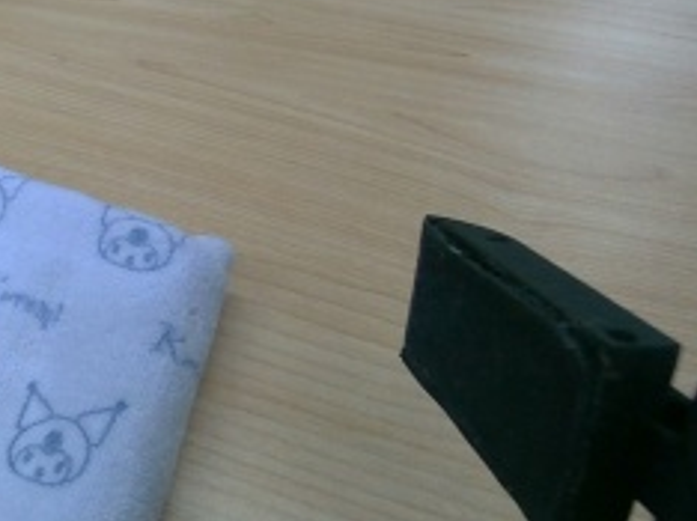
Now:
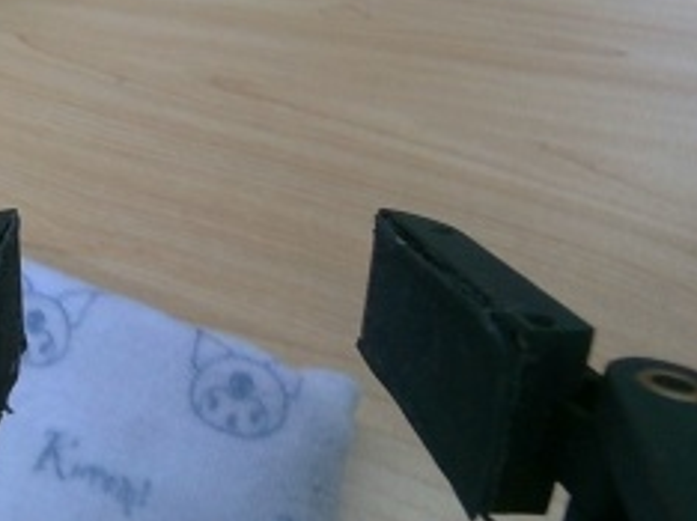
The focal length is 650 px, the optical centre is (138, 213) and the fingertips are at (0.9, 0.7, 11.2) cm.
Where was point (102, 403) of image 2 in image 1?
[28, 251]
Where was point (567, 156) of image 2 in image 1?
[415, 121]
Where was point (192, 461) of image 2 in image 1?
[96, 287]
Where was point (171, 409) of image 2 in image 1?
[83, 254]
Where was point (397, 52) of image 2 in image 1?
[291, 47]
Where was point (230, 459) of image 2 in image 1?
[127, 284]
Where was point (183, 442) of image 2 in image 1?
[90, 275]
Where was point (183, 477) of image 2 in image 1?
[88, 298]
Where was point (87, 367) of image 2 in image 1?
[18, 227]
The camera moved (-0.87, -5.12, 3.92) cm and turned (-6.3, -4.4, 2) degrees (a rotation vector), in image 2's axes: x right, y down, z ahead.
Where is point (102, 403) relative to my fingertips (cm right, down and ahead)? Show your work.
Same point in image 1: (28, 251)
Lens distortion: small
Corrected for the turn = (28, 251) rotated by (6.3, 4.4, -2) degrees = (79, 182)
Parallax in y = 182 - 403 = -221 px
Pixels from centre = 182 - 213 = -31 px
Depth = (focal length × move down - pixels from centre × move ahead) / parallax = (650 × (-5.12) - (-31) × 3.92) / (-221) = (-3328 - (-121.52)) / (-221) = -3206.48 / (-221) = 14.5 cm
Right of the camera = (x - centre x) × depth / focal length = (102 - 138) × 14.5 / 650 = -0.8 cm
Down from the camera = (y - centre y) × depth / focal length = (403 - 213) × 14.5 / 650 = 4.2 cm
From the fingertips = (right, down, depth) - fingertips = (-0.8, 4.2, 14.5) - (0.9, 0.7, 11.2) = (-1.7, 3.5, 3.3) cm
Between the fingers? no
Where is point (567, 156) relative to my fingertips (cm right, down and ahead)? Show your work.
Same point in image 1: (415, 121)
Lens distortion: small
Corrected for the turn = (415, 121) rotated by (6.3, 4.4, -2) degrees = (479, 30)
Parallax in y = 30 - 156 = -126 px
Pixels from centre = 30 - 213 = -183 px
Depth = (focal length × move down - pixels from centre × move ahead) / parallax = (650 × (-5.12) - (-183) × 3.92) / (-126) = (-3328 - (-717.36)) / (-126) = -2610.64 / (-126) = 20.7 cm
Right of the camera = (x - centre x) × depth / focal length = (567 - 138) × 20.7 / 650 = 13.7 cm
Down from the camera = (y - centre y) × depth / focal length = (156 - 213) × 20.7 / 650 = -1.8 cm
From the fingertips = (right, down, depth) - fingertips = (13.7, -1.8, 20.7) - (0.9, 0.7, 11.2) = (12.8, -2.5, 9.5) cm
Between the fingers? no
